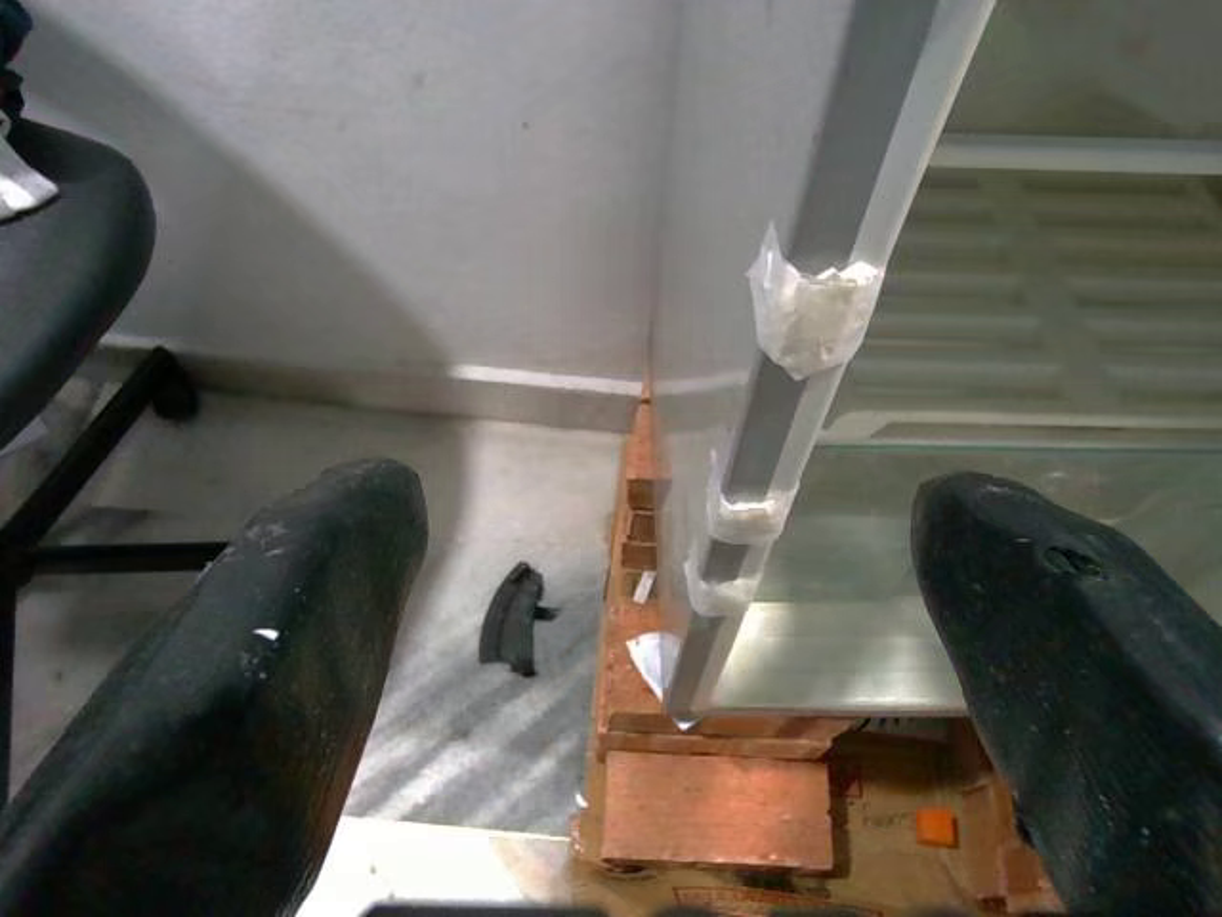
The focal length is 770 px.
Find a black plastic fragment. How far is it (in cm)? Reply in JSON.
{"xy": [506, 639], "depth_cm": 84.7}
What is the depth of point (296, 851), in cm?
6.7
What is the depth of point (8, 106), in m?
0.512
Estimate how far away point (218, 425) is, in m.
0.976
